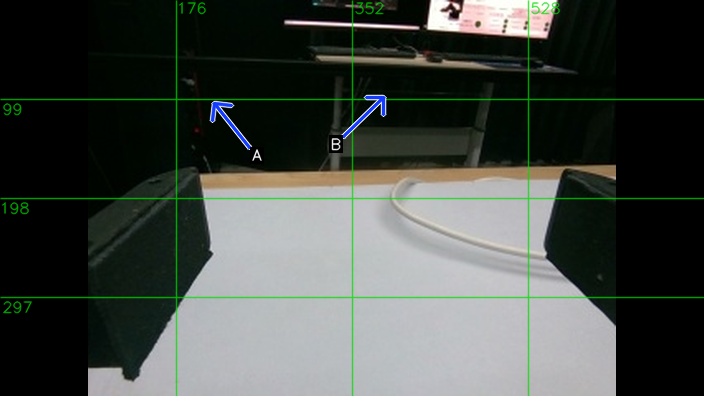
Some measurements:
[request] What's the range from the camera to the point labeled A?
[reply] 1.95 metres.
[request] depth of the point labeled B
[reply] 2.18 metres.
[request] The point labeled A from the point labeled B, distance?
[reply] 0.98 metres.
